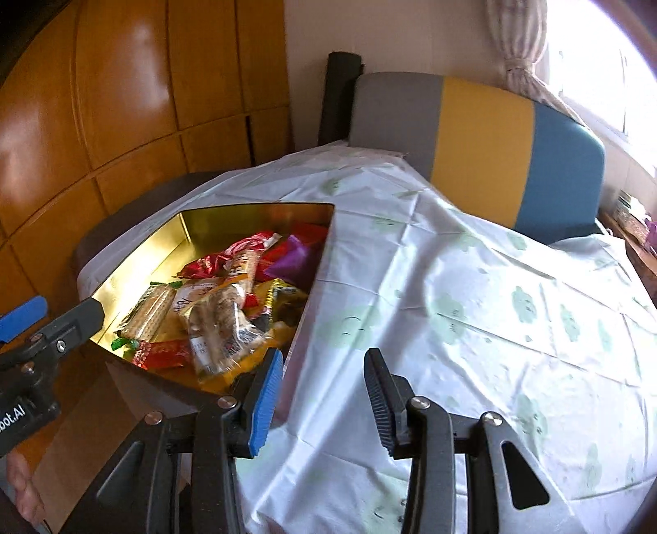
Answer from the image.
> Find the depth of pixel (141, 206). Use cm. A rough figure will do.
around 59 cm
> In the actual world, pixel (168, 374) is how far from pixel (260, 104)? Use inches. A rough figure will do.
around 53 in
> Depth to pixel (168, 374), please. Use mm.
around 193 mm
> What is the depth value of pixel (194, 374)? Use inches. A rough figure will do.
around 7 in
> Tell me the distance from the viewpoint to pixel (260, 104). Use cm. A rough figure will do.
around 103 cm
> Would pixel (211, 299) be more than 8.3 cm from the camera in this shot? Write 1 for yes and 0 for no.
1
